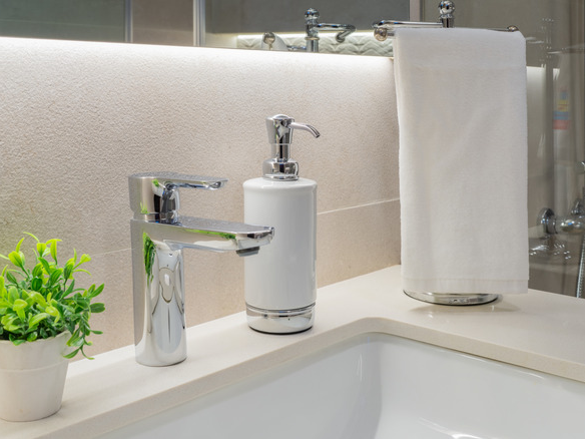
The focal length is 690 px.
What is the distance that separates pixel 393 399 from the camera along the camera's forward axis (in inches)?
35.1

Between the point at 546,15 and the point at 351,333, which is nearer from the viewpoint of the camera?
the point at 351,333

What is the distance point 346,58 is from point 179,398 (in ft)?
1.96

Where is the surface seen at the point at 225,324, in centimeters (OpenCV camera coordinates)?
(-9, 14, 90)

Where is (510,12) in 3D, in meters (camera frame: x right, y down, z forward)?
(0.36, -0.34, 1.12)

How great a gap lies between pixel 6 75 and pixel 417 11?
729 millimetres

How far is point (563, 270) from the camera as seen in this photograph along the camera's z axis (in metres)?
1.11

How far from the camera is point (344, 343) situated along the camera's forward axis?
89cm

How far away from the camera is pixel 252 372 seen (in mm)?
771

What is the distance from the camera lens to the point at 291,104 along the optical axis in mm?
974

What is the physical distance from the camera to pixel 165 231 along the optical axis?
71 cm

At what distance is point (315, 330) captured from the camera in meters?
0.86

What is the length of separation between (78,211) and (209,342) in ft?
0.71

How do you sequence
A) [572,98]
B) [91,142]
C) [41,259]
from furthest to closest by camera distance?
1. [572,98]
2. [91,142]
3. [41,259]

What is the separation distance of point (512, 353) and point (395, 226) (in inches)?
16.4

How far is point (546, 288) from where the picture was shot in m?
1.10

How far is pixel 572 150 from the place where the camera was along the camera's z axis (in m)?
1.12

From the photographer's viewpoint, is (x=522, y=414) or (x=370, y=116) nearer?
(x=522, y=414)

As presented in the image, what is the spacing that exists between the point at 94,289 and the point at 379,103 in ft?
2.08

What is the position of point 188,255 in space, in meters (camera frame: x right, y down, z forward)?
(-0.13, 0.05, 0.87)

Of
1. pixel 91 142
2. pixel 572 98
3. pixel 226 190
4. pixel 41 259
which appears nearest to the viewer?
pixel 41 259

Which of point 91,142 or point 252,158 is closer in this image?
point 91,142

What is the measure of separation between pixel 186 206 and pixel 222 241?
0.67 ft
